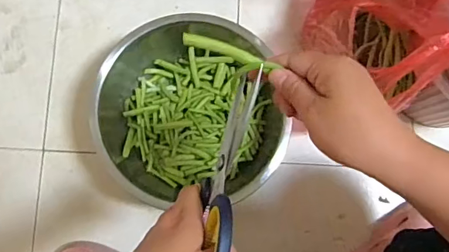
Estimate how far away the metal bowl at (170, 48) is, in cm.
66.0
